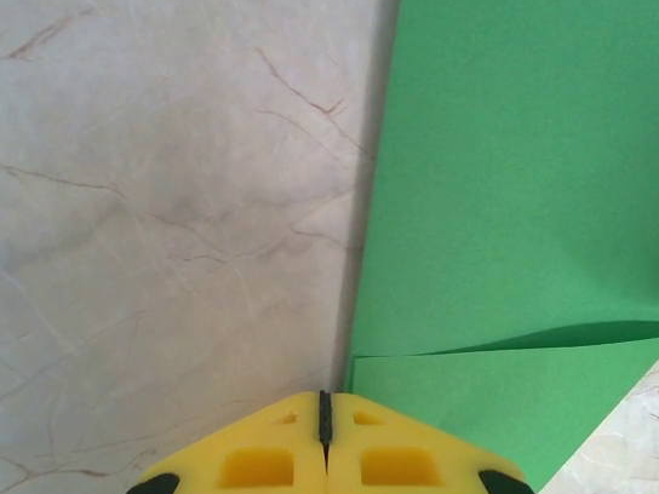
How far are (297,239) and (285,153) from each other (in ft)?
0.05

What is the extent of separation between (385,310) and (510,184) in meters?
0.04

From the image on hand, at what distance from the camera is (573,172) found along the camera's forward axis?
0.353 feet

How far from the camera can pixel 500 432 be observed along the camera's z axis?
113 millimetres

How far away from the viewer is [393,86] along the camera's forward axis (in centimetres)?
8.9

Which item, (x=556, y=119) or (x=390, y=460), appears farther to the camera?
(x=556, y=119)

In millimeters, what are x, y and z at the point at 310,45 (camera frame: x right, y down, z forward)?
(-3, -35, 82)

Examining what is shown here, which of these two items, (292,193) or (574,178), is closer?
(292,193)

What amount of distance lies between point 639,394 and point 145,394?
0.13 metres

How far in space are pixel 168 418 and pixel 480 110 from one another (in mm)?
84

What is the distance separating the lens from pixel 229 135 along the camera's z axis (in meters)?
0.08

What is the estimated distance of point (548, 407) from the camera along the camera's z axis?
11.7cm

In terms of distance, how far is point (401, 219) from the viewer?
9.4 centimetres

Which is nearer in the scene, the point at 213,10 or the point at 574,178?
the point at 213,10

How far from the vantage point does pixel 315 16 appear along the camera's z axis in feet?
0.27

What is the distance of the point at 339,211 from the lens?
0.297 feet

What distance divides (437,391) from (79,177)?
8.2 centimetres

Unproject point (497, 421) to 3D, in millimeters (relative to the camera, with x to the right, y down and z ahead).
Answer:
(39, 41, 112)

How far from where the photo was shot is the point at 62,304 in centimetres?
7.6

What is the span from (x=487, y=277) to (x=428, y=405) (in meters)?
0.03

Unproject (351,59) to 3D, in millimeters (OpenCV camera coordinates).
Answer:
(4, -34, 86)
